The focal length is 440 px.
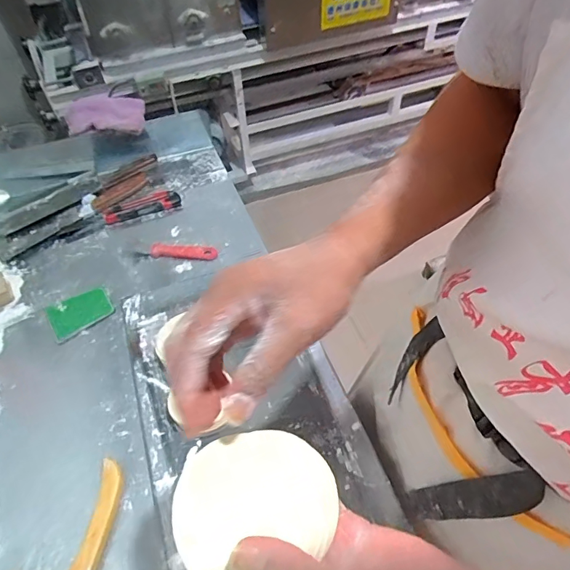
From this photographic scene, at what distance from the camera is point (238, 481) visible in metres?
0.27

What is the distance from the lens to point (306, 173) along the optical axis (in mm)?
2521

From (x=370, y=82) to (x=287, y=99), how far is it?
0.47 metres

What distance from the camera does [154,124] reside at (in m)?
0.93

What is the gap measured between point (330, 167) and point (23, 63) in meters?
1.59

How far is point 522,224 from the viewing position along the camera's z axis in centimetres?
29.5

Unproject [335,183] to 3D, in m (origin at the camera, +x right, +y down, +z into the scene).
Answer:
(0.288, -0.579, 2.483)

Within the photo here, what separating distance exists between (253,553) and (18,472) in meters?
0.47

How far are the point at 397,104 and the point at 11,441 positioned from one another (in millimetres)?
2459

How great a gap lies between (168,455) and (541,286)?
1.554 ft

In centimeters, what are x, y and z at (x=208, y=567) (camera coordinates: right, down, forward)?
(-4.2, 15.6, 24.2)

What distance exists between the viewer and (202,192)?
0.91 m

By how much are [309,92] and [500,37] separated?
2.35m

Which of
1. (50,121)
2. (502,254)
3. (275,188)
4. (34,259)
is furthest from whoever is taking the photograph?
(275,188)

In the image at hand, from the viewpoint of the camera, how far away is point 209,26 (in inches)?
62.63

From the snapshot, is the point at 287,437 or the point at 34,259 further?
the point at 34,259

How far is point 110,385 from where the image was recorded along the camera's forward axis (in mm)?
641

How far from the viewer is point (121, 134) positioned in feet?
2.92

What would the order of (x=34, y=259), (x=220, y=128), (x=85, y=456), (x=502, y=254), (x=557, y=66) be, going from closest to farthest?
(x=557, y=66) → (x=502, y=254) → (x=85, y=456) → (x=34, y=259) → (x=220, y=128)

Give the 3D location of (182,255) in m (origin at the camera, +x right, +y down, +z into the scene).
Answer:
(-0.185, -0.053, 0.791)

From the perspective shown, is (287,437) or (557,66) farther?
(287,437)

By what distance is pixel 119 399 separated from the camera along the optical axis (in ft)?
2.04

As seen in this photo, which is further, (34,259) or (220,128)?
(220,128)
